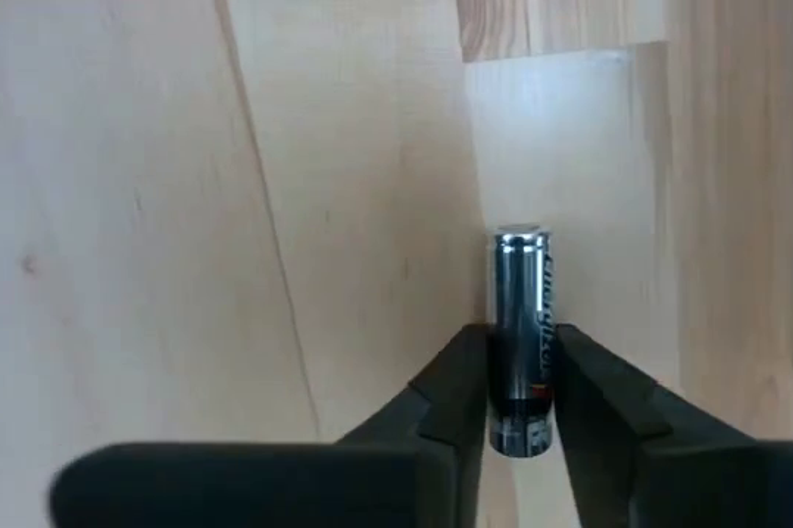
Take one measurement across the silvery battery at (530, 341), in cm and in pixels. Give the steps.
Actual size: about 1.1 cm
Edge pixels: (495, 340), (554, 342)
Size in pixels = sqrt((554 - 495)^2 + (342 - 340)^2) = 59 px
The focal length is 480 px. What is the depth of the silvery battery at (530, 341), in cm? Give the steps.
Depth = focal length * actual size / size in pixels = 480 * 1.1 / 59 = 8.9 cm
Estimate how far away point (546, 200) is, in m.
0.097
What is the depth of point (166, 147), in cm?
8.6
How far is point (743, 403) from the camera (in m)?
0.114
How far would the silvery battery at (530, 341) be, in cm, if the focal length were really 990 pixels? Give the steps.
Depth = focal length * actual size / size in pixels = 990 * 1.1 / 59 = 18.5 cm
